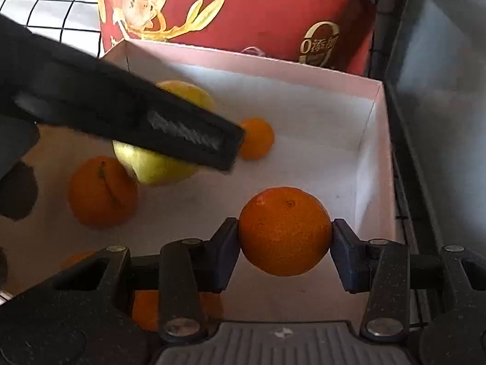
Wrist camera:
Working left-to-right across the frame, which of the small orange at (283, 224) and the green fruit at (150, 167) gets handled last, the green fruit at (150, 167) or the small orange at (283, 224)?
The small orange
If an editor dragged the two together until they overlapped, respecting occlusion by depth, which of the green fruit at (150, 167) or the small orange at (283, 224) would get covered?
The green fruit
Suppose the green fruit at (150, 167) and the small orange at (283, 224) swapped spots. In the image, which side of the small orange at (283, 224) would the green fruit at (150, 167) then be on: left or right?
Right
After exchanging the positions of the green fruit at (150, 167) and the small orange at (283, 224), would the camera see the small orange at (283, 224) as the nearer of the two?
No
In a Cartesian frame with y pointing up over the image, would subtracting the y of the small orange at (283, 224) from the y of the green fruit at (150, 167) give a positive or negative number?
Positive
